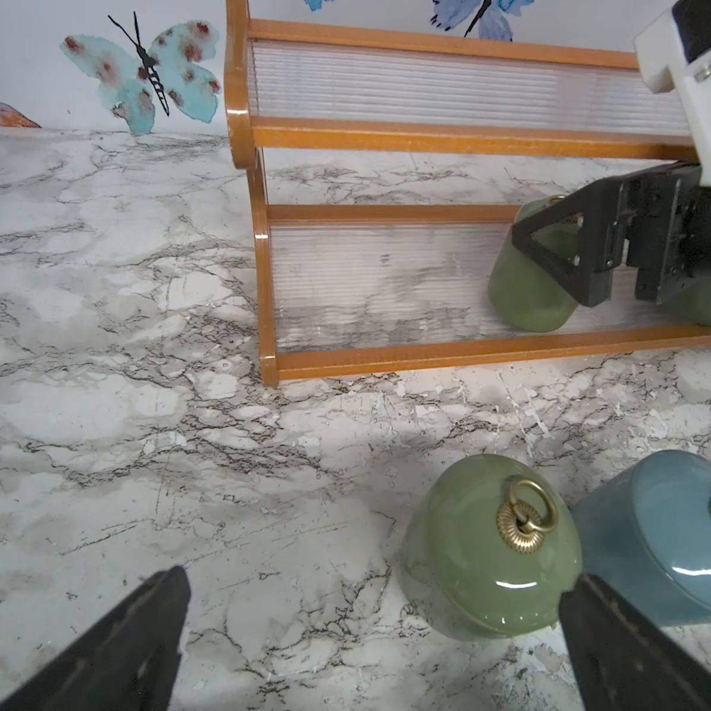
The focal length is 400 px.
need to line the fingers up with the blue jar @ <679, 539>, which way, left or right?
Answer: The blue jar @ <679, 539>? right.
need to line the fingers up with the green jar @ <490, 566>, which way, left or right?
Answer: The green jar @ <490, 566>? right.
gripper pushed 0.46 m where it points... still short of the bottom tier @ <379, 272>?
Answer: no
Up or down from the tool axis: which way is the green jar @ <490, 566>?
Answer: Move down.
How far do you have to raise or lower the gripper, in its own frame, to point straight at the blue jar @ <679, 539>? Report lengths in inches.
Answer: It's 2.6 in down in the gripper's frame.
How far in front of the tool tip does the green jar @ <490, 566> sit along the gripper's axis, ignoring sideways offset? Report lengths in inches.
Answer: Looks like 2.0 in.
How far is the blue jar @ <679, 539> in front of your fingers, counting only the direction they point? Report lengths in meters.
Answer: Looks like 0.070 m.
